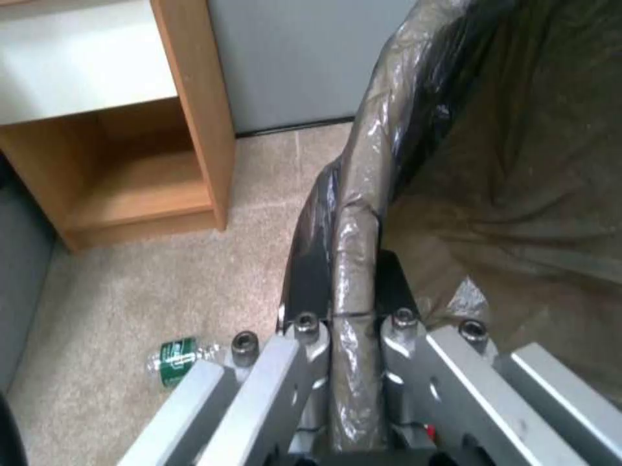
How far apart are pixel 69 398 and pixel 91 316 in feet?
0.469

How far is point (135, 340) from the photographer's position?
0.669m

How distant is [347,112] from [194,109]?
514 millimetres

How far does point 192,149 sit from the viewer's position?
914mm

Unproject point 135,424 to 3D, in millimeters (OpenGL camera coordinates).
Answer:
(-318, -258, -572)

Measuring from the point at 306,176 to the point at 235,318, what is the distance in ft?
1.212

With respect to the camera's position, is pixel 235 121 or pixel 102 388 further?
pixel 235 121

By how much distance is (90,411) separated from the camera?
59.3 centimetres

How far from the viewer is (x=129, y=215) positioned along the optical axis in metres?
0.784

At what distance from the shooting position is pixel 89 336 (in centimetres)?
68.1

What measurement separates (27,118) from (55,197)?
0.748 feet

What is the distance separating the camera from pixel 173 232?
0.825 metres

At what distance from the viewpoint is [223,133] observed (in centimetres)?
88.7

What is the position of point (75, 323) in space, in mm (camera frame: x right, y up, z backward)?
(-524, -146, -702)

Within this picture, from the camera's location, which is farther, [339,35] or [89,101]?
[339,35]

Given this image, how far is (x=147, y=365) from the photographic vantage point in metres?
0.594

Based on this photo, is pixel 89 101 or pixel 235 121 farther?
pixel 235 121

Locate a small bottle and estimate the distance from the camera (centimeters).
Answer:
[178, 358], 57.4 centimeters
